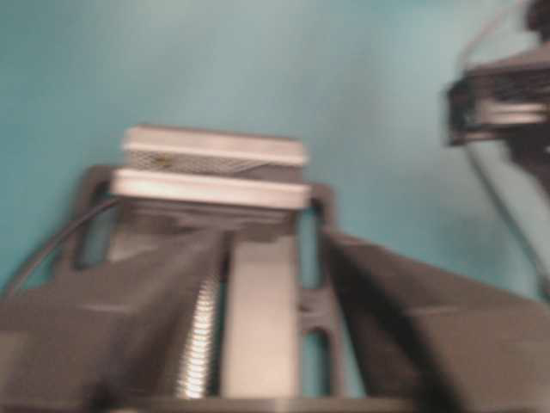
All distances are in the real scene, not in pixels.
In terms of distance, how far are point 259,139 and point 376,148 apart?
0.127m

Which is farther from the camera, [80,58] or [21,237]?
[80,58]

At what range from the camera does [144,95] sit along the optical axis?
41.6 cm

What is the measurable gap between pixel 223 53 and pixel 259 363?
0.278 m

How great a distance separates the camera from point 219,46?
1.521 ft

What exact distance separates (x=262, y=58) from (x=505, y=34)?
0.843 feet

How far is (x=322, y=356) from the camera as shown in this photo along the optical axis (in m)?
0.313

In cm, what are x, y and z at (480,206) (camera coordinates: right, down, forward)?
(15.8, 0.2, 40.0)

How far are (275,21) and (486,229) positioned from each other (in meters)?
0.260

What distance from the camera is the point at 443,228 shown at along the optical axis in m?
0.383

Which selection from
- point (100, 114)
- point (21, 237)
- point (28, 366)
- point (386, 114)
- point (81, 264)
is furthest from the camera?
point (386, 114)

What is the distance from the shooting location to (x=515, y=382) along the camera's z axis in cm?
8.8

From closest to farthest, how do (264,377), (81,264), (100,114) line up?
1. (81,264)
2. (264,377)
3. (100,114)

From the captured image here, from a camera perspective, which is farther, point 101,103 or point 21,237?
point 101,103

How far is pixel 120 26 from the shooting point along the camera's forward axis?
18.17 inches

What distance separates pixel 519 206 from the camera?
40.5cm

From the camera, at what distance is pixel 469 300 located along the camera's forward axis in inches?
4.01

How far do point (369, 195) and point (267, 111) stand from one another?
0.105 metres

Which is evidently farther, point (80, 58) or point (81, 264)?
point (80, 58)

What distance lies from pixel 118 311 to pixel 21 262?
234mm

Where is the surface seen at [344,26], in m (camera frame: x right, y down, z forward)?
(0.073, -0.165, 0.509)

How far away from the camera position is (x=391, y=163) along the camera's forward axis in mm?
413

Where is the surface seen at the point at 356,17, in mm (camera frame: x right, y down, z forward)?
(86, -177, 521)
